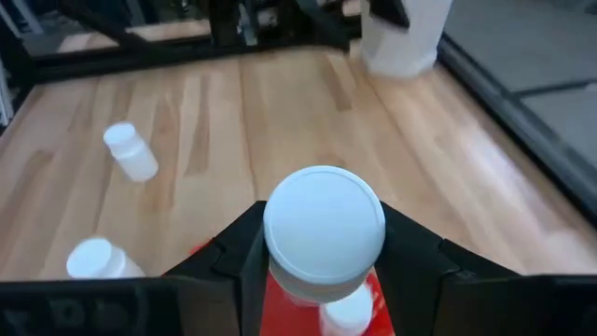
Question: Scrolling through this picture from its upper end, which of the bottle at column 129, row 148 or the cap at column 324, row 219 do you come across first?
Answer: the bottle

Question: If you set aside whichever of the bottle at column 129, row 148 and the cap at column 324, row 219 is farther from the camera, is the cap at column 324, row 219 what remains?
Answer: yes

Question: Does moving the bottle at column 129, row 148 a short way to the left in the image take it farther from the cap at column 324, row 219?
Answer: yes

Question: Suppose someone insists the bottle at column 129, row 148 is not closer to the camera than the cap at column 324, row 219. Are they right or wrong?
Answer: right

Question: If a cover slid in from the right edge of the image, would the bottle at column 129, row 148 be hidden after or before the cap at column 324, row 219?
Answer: after

